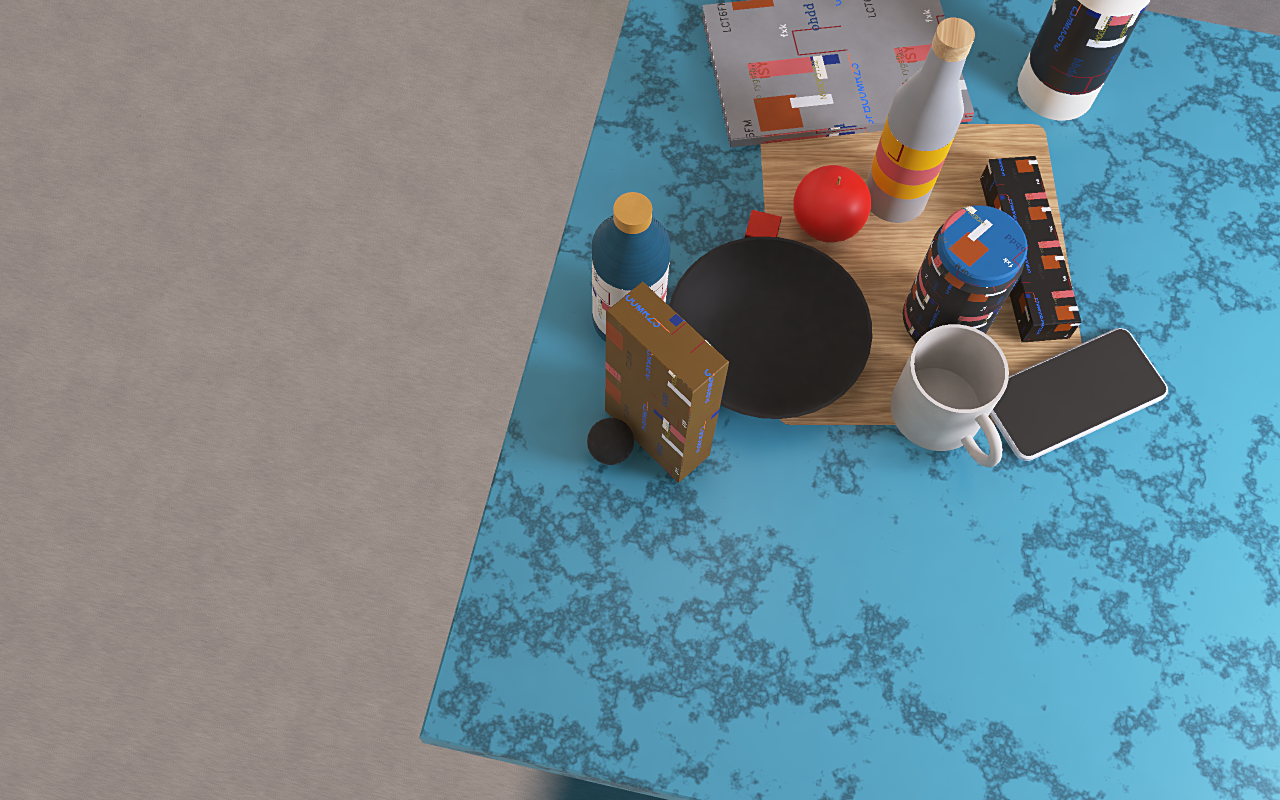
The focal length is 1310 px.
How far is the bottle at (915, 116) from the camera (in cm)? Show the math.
True size ≈ 5.8 cm
Edges: (890, 108), (956, 131)
Size in pixels = √((956 − 890)² + (131 − 108)²) = 70 px
Depth = focal length × true size / size in pixels = 1310 × 5.8 / 70 = 108.5 cm
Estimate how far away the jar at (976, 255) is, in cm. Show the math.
True size ≈ 10.7 cm
Edges: (942, 325), (1000, 210)
Size in pixels = √((1000 − 942)² + (325 − 210)²) = 129 px
Depth = focal length × true size / size in pixels = 1310 × 10.7 / 129 = 108.7 cm
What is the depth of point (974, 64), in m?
1.303
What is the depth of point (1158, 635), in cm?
107.0
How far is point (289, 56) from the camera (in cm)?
215.2
